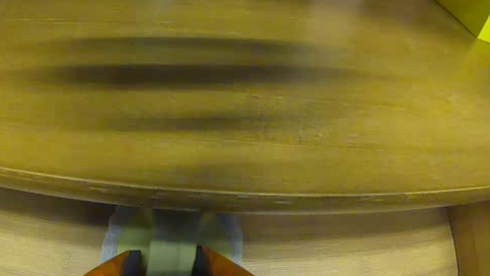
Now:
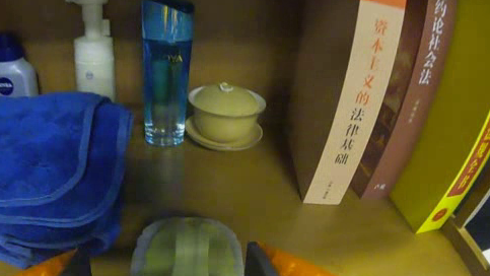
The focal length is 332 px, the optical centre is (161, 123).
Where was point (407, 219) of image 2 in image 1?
[462, 21]
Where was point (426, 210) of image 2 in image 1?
[483, 10]
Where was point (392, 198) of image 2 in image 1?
out of view
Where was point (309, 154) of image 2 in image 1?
out of view
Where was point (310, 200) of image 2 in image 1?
out of view
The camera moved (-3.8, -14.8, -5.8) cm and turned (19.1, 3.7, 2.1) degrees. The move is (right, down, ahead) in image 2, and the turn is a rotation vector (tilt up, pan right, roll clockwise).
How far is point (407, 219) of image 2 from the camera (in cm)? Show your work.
Match in image 1: (462, 21)
Lens distortion: too large to triangulate
Estimated depth ≈ 25.9 cm
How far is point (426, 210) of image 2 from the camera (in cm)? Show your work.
Match in image 1: (483, 10)
Lens distortion: too large to triangulate
Estimated depth ≈ 23.3 cm
